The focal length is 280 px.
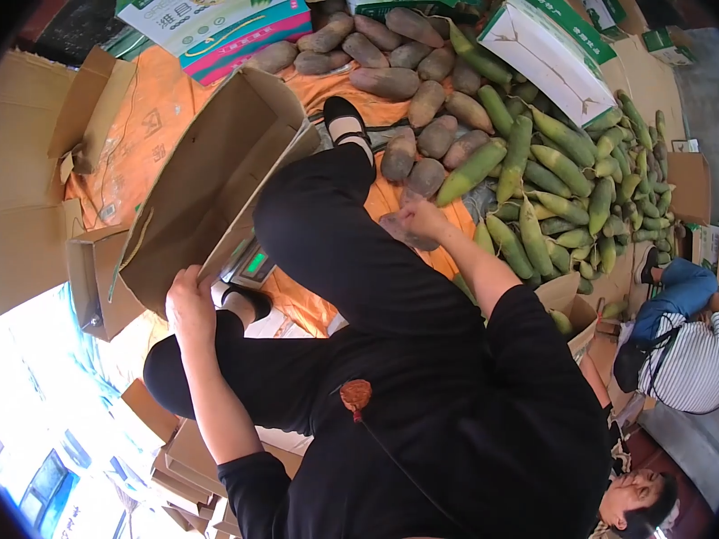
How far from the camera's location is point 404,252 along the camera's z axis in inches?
14.83

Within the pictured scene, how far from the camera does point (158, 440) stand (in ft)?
2.338

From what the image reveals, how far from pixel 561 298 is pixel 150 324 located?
53.96 inches

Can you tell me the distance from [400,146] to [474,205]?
266 mm

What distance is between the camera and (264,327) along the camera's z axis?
75.6 cm

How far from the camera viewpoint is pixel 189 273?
32.2 centimetres

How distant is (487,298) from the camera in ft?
1.145

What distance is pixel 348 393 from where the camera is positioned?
281 millimetres

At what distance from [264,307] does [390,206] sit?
0.416 m

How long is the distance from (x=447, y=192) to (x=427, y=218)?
0.231m

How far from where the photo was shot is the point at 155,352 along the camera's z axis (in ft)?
1.084

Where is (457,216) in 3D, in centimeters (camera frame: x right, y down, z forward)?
(25.9, -13.9, 68.8)

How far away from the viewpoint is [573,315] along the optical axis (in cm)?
72.9

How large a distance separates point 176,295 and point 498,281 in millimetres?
422

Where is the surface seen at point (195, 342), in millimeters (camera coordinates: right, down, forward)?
(-203, 90, 288)

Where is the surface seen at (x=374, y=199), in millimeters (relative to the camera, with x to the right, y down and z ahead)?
(38, -177, 686)

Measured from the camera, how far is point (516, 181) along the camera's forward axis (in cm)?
58.8
